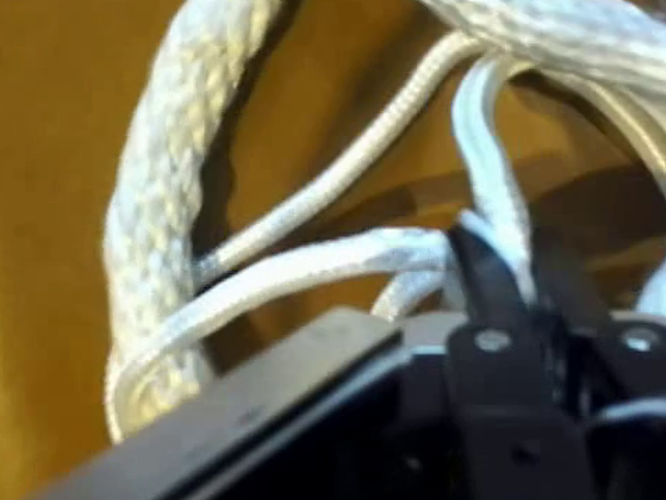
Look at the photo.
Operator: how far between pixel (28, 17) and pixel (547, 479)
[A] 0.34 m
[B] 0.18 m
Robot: B
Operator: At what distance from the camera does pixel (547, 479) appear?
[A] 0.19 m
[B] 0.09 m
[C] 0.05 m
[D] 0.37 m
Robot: B
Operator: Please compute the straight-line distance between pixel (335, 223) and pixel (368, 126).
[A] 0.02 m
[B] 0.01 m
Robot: A
